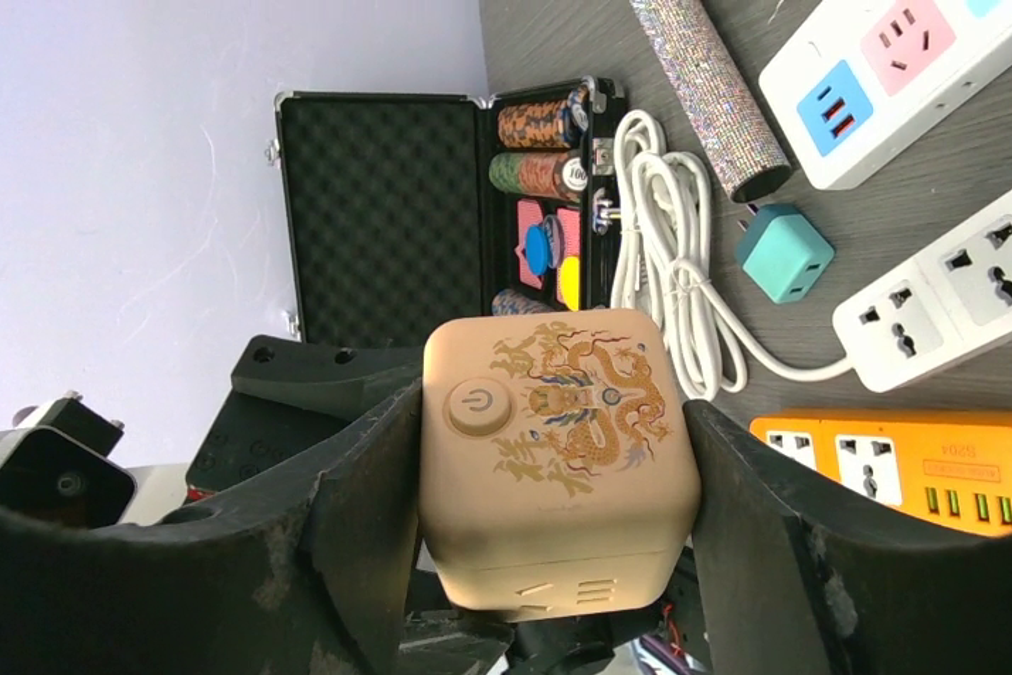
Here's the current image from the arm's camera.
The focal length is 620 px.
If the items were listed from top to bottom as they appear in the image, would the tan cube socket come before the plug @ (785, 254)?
no

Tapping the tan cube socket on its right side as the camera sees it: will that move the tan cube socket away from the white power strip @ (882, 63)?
yes

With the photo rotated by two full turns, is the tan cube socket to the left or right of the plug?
left

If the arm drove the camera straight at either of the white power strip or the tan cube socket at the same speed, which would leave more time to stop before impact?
the white power strip

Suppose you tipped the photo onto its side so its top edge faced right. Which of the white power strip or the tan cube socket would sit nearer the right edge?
the white power strip

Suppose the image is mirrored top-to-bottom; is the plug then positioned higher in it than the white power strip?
yes

